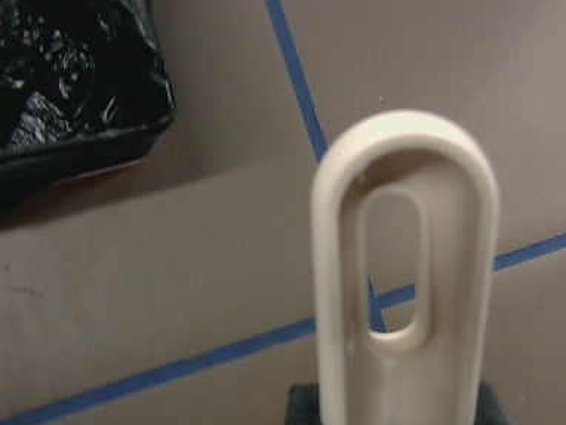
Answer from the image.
Roughly how far is the spot at pixel 551,313 from the spot at pixel 246,165 in the actual scene? No need to be exact. -> 23 centimetres
I wonder if the spot at pixel 246,165 is further away from the camera than the spot at pixel 334,179. -> Yep
Range to the spot at pixel 188,0? No need to be exact. -> 43 centimetres
Are the camera and the spot at pixel 551,313 separated by more than 67 centimetres? -> Nope
Guess how far the spot at pixel 14,378 is from the lens. No need to be exact. -> 39 centimetres
Tell me the distance from the camera to the spot at pixel 257,362. No need to be exact. -> 41 centimetres
